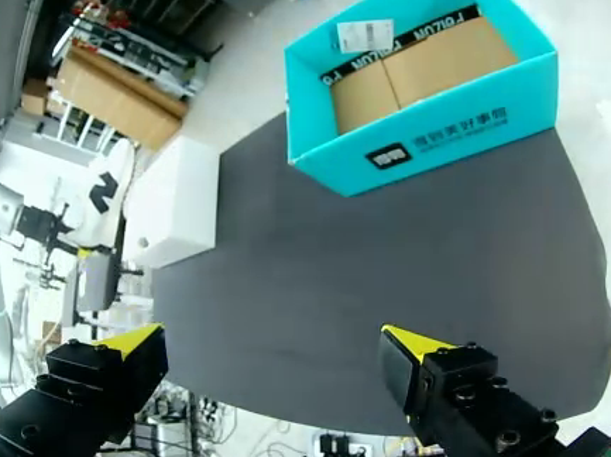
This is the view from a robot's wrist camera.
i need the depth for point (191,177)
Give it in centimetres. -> 76.1 centimetres
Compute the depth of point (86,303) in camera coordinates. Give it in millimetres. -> 1808 millimetres
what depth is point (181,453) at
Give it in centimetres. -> 156.4 centimetres
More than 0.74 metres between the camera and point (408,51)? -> no
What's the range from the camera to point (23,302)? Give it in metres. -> 1.119 metres
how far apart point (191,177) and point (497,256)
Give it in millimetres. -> 728 millimetres
